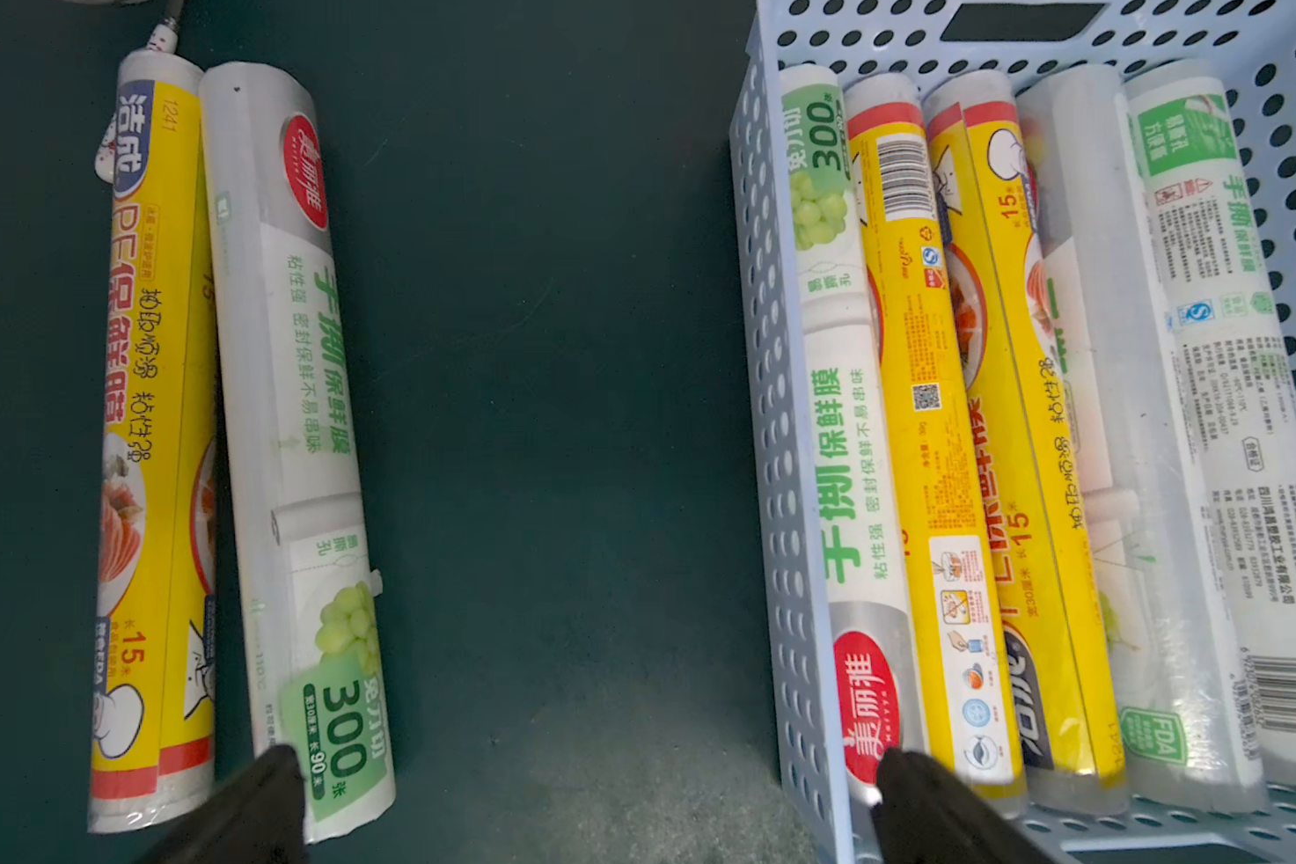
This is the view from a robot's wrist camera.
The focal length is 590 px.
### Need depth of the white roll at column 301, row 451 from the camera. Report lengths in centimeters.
23.2 centimeters from the camera.

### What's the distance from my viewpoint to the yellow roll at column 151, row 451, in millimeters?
Roughly 239 millimeters.

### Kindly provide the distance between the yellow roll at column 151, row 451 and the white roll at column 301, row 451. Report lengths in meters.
About 0.064 meters apart.

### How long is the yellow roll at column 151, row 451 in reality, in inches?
12.0 inches, roughly.

